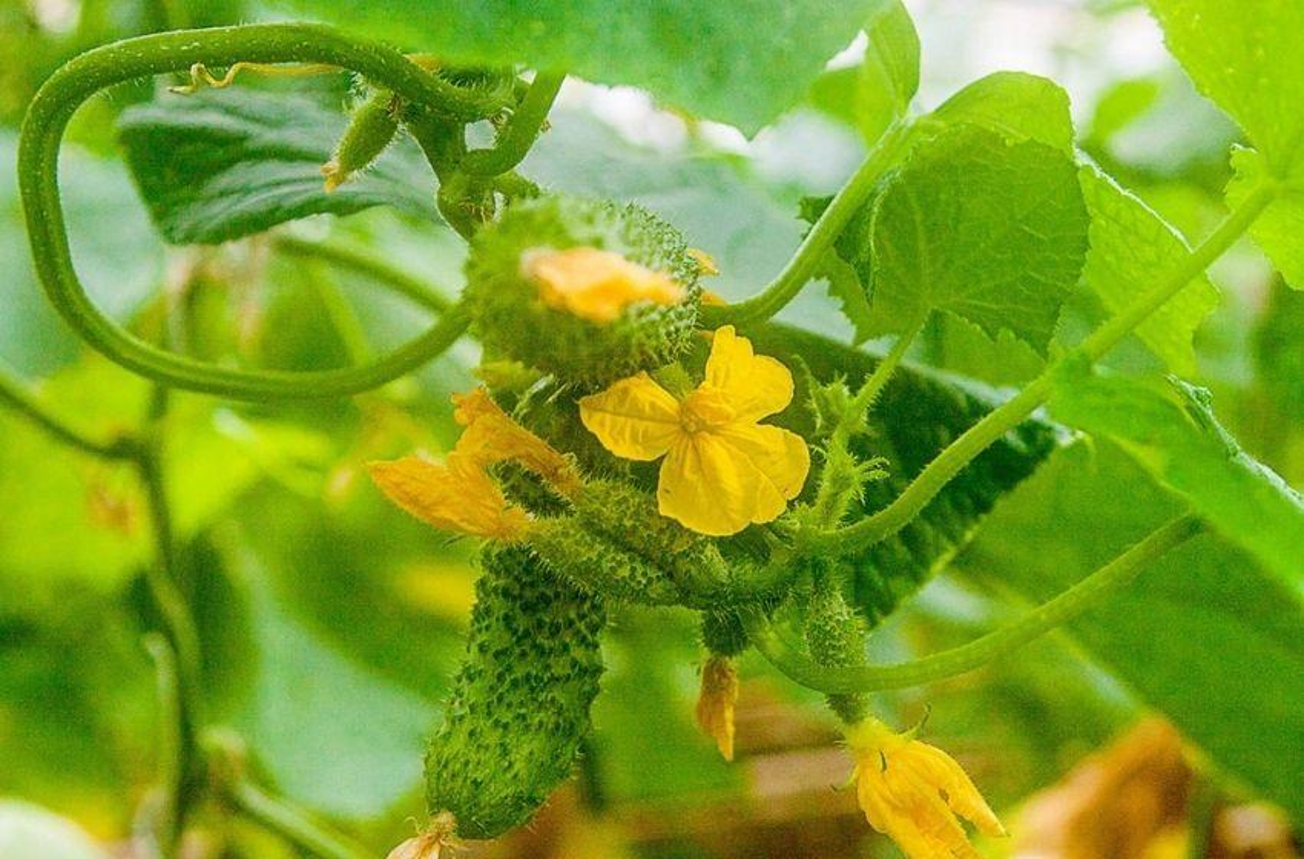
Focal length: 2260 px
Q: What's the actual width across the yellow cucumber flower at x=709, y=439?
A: 4 cm
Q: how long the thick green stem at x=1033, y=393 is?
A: 12 cm
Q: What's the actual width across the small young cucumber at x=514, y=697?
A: 3 cm
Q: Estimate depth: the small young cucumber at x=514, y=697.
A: 45 cm
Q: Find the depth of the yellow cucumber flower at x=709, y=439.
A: 43 cm
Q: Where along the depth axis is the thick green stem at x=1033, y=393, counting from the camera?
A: 44 cm
